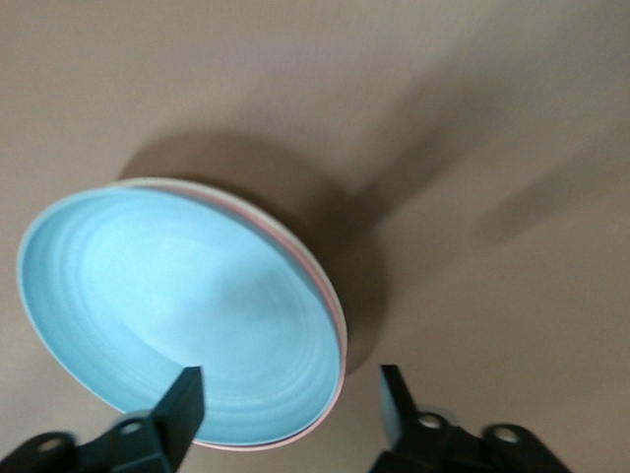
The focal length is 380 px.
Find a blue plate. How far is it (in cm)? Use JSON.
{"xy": [176, 315], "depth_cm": 24.4}
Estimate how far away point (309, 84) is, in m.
0.186
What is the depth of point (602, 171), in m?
0.176
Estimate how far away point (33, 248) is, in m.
0.211
